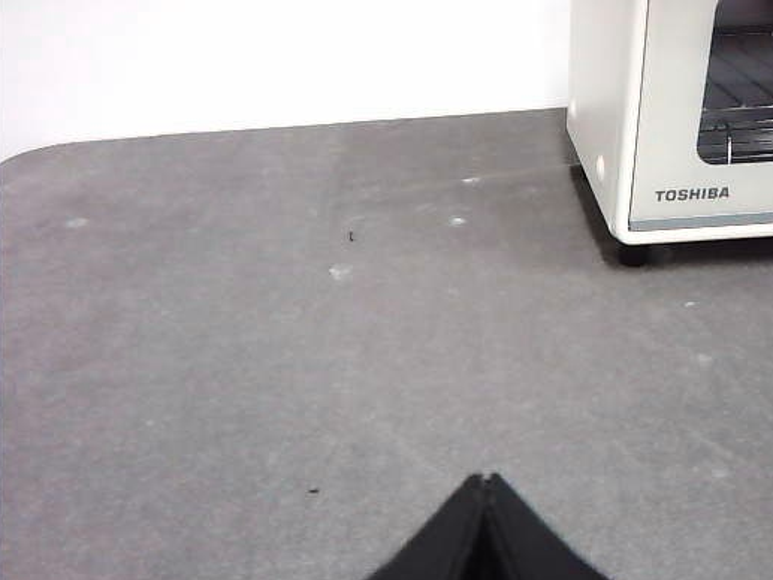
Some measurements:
For alignment with the oven at 772,196, is a left correction of the hand required? Reply YES or NO. -> NO.
What is the projected distance from the fingertips to the oven at 772,196 along the approach direction? (Unit: inches) -> Approx. 11.2 inches.
Vertically, in the tool's frame, how far is it from the tool tip's line to the oven at 772,196? (Unit: inches) -> 0.9 inches up.
